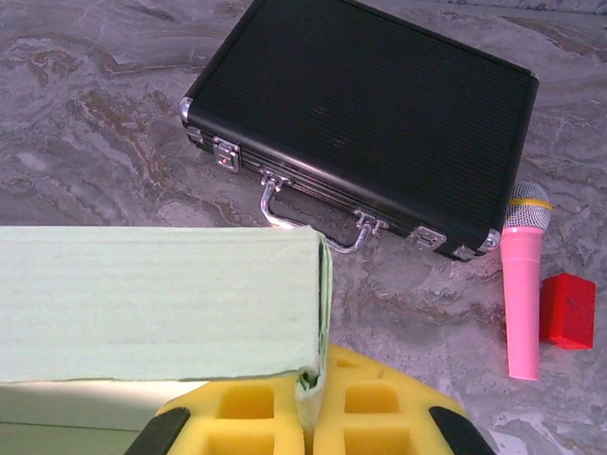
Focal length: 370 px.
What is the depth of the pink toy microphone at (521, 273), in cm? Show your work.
Physical size ≈ 17.2 cm
Edge pixels: (513, 376), (529, 183)
Size in the image = √((529 - 513)² + (376 - 183)²) = 194 px
Depth = focal length × physical size / size in the image = 370 × 17.2 / 194 = 32.8 cm
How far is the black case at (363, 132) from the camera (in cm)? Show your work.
Physical size ≈ 29.0 cm
Edge pixels: (205, 69), (511, 191)
Size in the image = √((511 - 205)² + (191 - 69)²) = 329 px
Depth = focal length × physical size / size in the image = 370 × 29.0 / 329 = 32.6 cm
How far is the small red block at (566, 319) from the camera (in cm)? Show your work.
Physical size ≈ 6.5 cm
Edge pixels: (565, 348), (569, 274)
Size in the image = √((569 - 565)² + (348 - 274)²) = 74 px
Depth = focal length × physical size / size in the image = 370 × 6.5 / 74 = 32.5 cm
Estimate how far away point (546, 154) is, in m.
0.412
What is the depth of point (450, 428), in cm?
5.7
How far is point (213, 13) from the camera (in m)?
0.444
